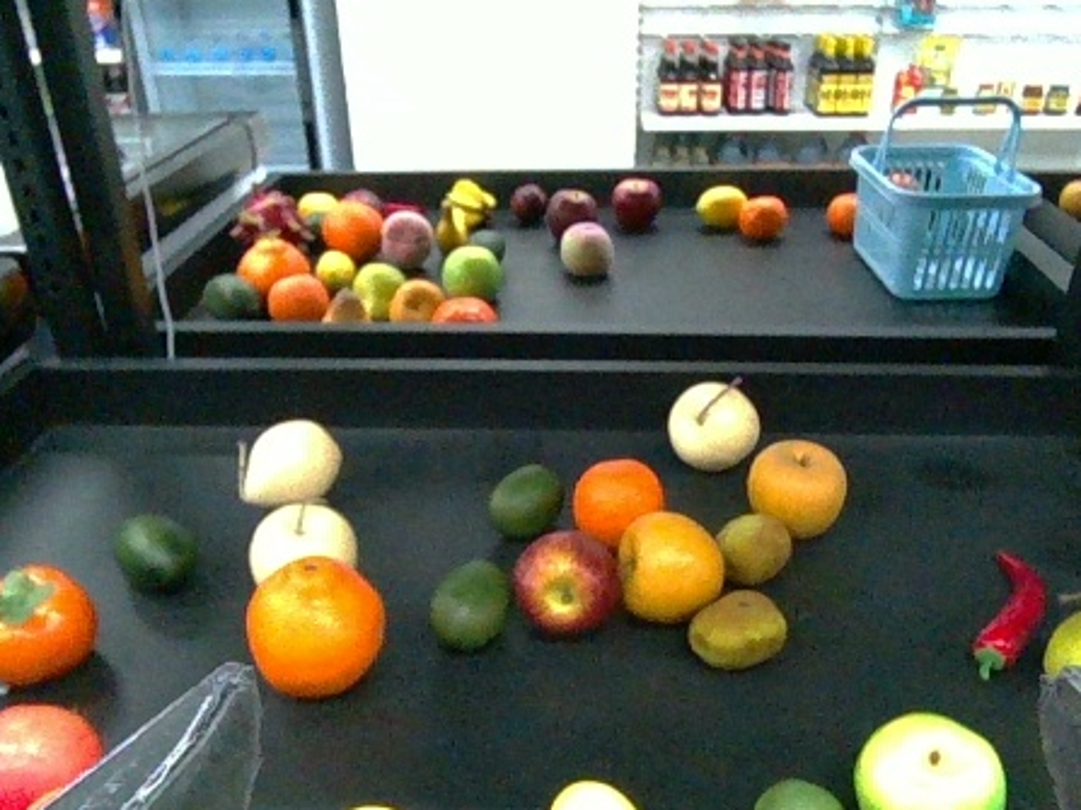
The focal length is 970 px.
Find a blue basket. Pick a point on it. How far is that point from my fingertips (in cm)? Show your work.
Where the fingertips would meet: at (639, 702), depth ~ 10.0 cm
Blue basket: at (944, 218), depth ~ 139.7 cm
Ahead = object depth - fingertip depth = 139.7 - 10.0 = 129.7 cm
Right of the fingertips ~ 54.6 cm
Down from the fingertips ~ -41.2 cm
Total distance = sqrt(ahead**2 + right**2 + down**2) = sqrt(129.7**2 + 54.6**2 + (-41.2)**2) = 146.6 cm
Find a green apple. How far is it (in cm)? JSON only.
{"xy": [929, 784], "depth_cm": 54.1}
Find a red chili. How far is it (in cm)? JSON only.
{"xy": [1012, 615], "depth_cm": 72.7}
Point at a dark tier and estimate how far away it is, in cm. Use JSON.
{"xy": [516, 743], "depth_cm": 64.7}
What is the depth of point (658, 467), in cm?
96.4
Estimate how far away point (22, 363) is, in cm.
102.4
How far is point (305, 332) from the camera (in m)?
1.108
